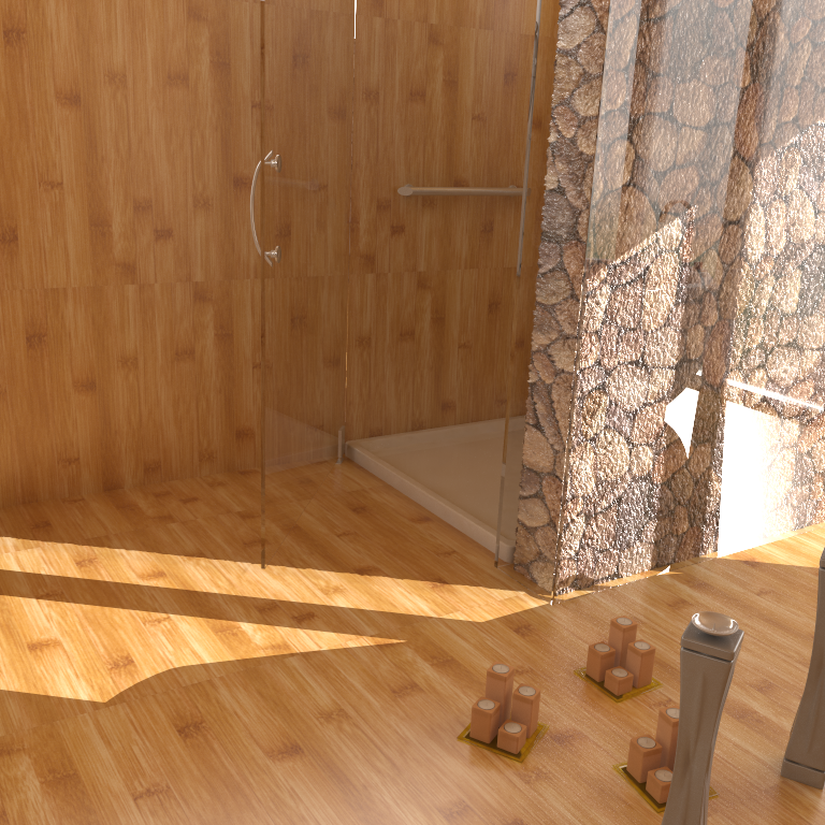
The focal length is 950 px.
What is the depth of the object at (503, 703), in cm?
190.1
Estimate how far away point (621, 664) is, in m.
2.046
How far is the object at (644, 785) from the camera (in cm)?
178.3
